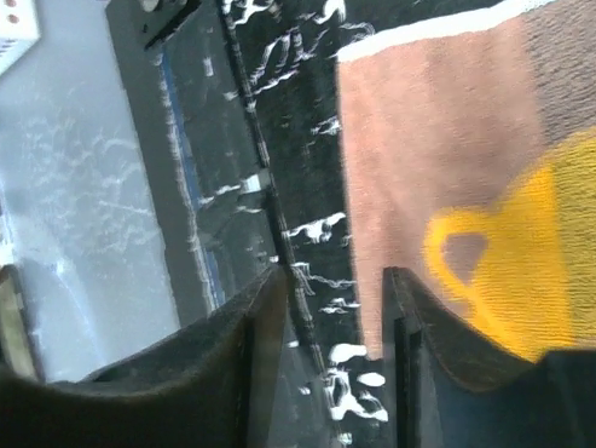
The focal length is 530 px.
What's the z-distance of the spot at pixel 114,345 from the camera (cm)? 47.8 centimeters
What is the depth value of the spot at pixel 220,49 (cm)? 31.0 centimeters
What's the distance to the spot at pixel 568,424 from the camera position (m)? 0.034 meters
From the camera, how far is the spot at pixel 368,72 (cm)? 21.1 centimeters
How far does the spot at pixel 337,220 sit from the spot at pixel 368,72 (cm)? 7.7 centimeters
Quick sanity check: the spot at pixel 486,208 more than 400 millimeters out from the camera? no
